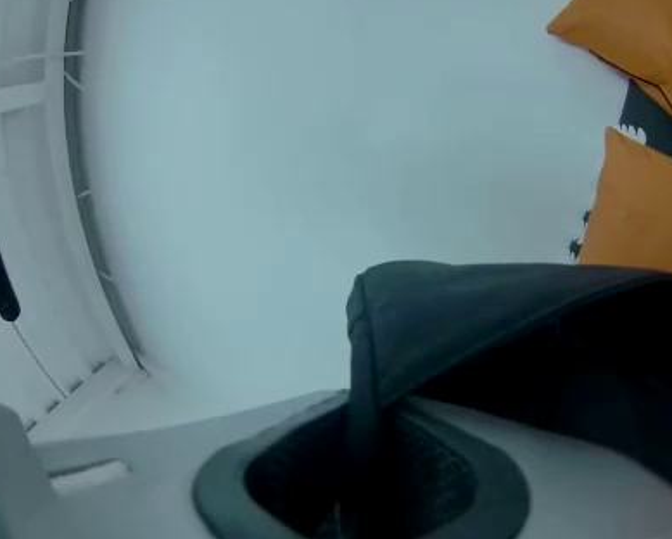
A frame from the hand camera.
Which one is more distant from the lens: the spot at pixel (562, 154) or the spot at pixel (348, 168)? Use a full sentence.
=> Between the spot at pixel (562, 154) and the spot at pixel (348, 168), the object deeper in the scene is the spot at pixel (348, 168).
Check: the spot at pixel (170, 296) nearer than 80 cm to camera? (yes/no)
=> no
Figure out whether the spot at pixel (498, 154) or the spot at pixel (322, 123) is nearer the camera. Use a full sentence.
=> Out of the spot at pixel (322, 123) and the spot at pixel (498, 154), closest to the camera is the spot at pixel (498, 154).
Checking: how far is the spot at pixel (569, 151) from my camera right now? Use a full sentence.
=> From where the picture was taken, the spot at pixel (569, 151) is about 35.3 cm away.
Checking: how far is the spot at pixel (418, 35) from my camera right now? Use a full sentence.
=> The distance from the camera to the spot at pixel (418, 35) comes out to 38.4 cm.
